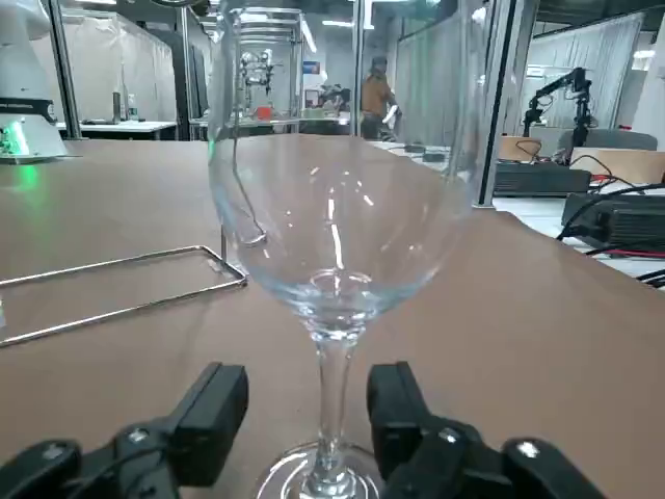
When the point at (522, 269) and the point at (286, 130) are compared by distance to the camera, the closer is the point at (286, 130).
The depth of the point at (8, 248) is 44.3 cm.
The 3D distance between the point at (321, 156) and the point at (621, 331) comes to 33.4 cm.
